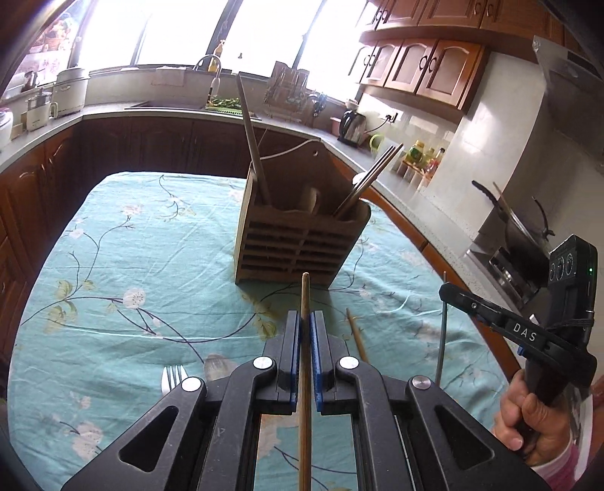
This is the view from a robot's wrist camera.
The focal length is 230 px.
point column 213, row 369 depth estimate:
23.4 cm
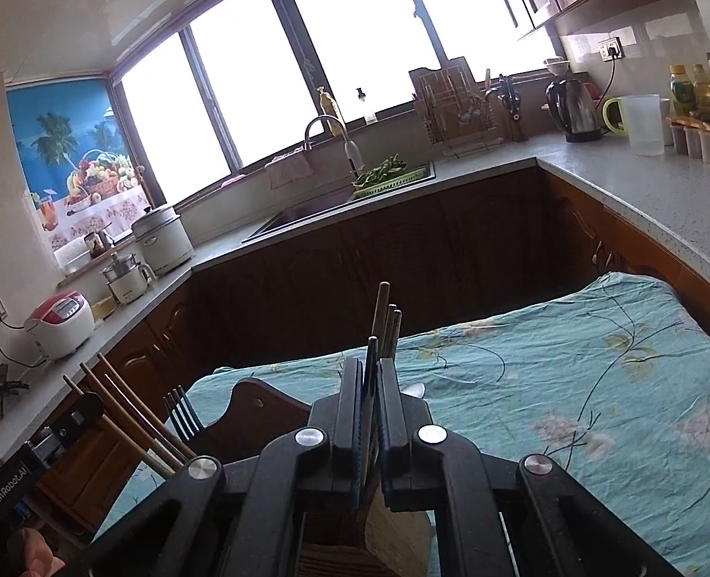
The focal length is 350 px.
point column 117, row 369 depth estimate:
88.4 cm
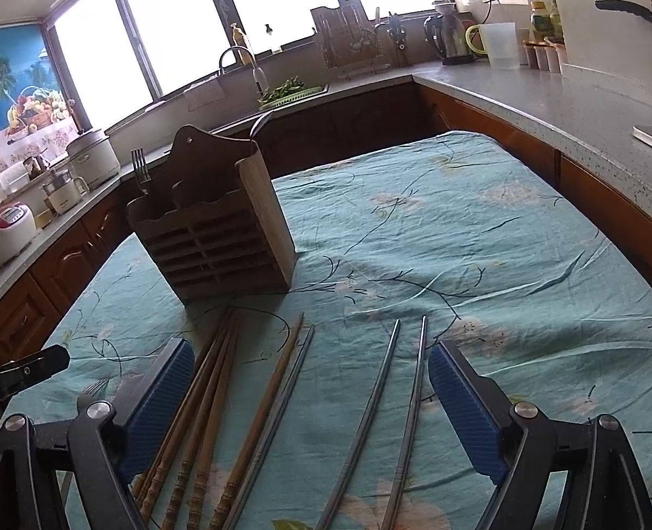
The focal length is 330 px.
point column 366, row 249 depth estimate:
32.8 cm
